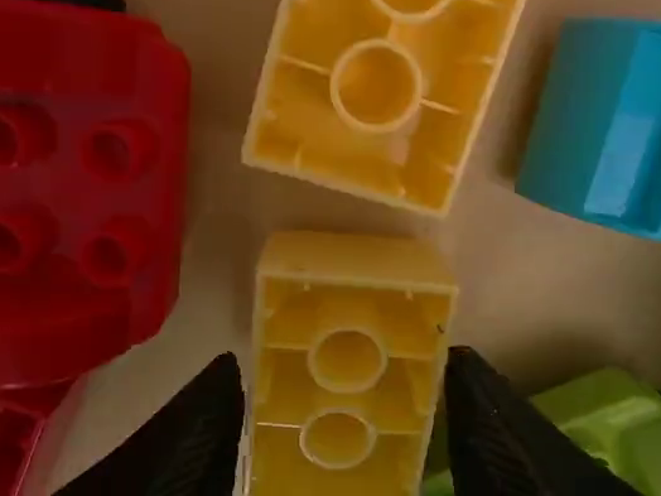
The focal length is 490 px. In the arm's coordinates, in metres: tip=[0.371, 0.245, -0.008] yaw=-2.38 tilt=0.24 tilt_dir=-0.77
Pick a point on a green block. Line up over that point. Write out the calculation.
Green block: at (622, 433)
Going straight down, the gripper lands at: (346, 376)
Offset right in the image ≈ 0.055 m
Offset up in the image ≈ -0.012 m
Image right, in the arm's axes = (cos(yaw), sin(yaw)) = (cos(-2.38), sin(-2.38)) = (-0.724, -0.690)
Image up, in the arm's axes = (-sin(yaw), cos(yaw)) = (0.690, -0.724)
Move = offset right × image right + offset up × image up = 0.055 × (-0.724, -0.690) + (-0.012) × (0.690, -0.724) = (-0.048, -0.029) m
Target = tip + move = (0.371, 0.245) + (-0.048, -0.029) = (0.323, 0.216) m
Distance to move = √((-0.048)² + (-0.029)²) = 0.056 m
Lined up before moving (within 0.02 m)? 0.056 ≥ 0.02, so no
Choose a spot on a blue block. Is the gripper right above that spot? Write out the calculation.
Blue block: at (631, 130)
Going straight down, the gripper lands at: (346, 376)
Offset right in the image ≈ 0.046 m
Offset up in the image ≈ 0.048 m
Image right, in the arm's axes = (cos(yaw), sin(yaw)) = (cos(-2.38), sin(-2.38)) = (-0.724, -0.690)
Image up, in the arm's axes = (-sin(yaw), cos(yaw)) = (0.690, -0.724)
Move = offset right × image right + offset up × image up = 0.046 × (-0.724, -0.690) + 0.048 × (0.690, -0.724) = (0.000, -0.066) m
Target = tip + move = (0.371, 0.245) + (0.000, -0.066) = (0.371, 0.179) m
Distance to move = √(0.000² + (-0.066)²) = 0.066 m
Lined up (within 0.02 m)? 0.066 ≥ 0.02, so no
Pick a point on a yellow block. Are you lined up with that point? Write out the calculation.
Yellow block: at (351, 269)
Going straight down, the gripper lands at: (346, 376)
Offset right in the image ≈ 0.001 m
Offset up in the image ≈ 0.025 m
Image right, in the arm's axes = (cos(yaw), sin(yaw)) = (cos(-2.38), sin(-2.38)) = (-0.724, -0.690)
Image up, in the arm's axes = (-sin(yaw), cos(yaw)) = (0.690, -0.724)
Move = offset right × image right + offset up × image up = 0.001 × (-0.724, -0.690) + 0.025 × (0.690, -0.724) = (0.017, -0.019) m
Target = tip + move = (0.371, 0.245) + (0.017, -0.019) = (0.388, 0.226) m
Distance to move = √(0.017² + (-0.019)²) = 0.025 m
Lined up (within 0.02 m)? 0.025 ≥ 0.02, so no
